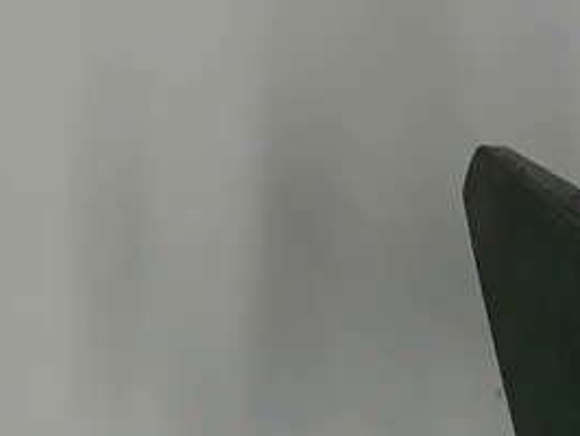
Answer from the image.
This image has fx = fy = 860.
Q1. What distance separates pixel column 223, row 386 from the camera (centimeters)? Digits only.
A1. 26.3

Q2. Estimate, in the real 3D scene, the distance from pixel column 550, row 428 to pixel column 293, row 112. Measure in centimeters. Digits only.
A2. 18.0

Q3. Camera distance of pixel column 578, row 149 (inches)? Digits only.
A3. 9.9

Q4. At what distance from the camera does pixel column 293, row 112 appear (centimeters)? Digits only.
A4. 28.1

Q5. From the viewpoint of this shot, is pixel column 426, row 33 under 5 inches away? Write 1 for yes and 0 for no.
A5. 0

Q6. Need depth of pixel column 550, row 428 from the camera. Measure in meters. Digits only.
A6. 0.116

